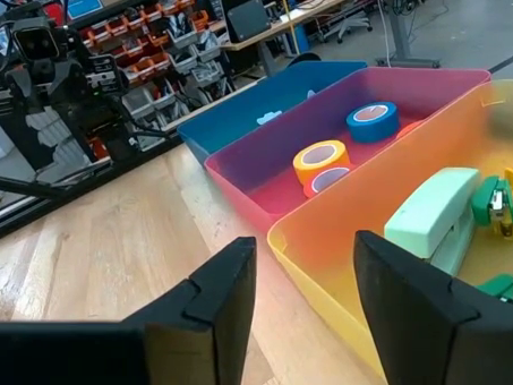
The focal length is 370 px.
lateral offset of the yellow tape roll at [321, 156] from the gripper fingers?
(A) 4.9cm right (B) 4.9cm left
(A)
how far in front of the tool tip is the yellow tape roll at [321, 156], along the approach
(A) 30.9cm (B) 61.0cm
(A)
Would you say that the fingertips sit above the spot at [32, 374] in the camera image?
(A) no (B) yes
(B)
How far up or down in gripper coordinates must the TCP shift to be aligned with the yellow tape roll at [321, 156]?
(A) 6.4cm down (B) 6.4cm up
(A)
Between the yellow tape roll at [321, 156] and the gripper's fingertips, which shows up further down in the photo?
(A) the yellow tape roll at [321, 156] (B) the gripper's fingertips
(B)
